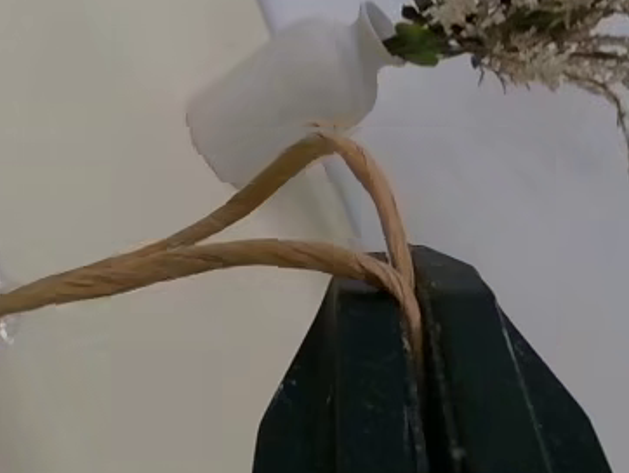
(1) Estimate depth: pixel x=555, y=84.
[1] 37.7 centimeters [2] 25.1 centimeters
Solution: 1
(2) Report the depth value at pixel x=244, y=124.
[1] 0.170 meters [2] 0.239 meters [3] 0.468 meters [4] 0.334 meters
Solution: 3
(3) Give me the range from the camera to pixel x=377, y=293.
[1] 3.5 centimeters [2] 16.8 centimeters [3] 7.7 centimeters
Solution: 3
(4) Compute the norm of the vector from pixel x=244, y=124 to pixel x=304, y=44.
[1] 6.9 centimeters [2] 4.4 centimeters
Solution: 1
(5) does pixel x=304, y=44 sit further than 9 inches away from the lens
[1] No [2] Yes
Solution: 2
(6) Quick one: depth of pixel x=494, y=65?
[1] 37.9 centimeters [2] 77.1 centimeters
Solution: 1
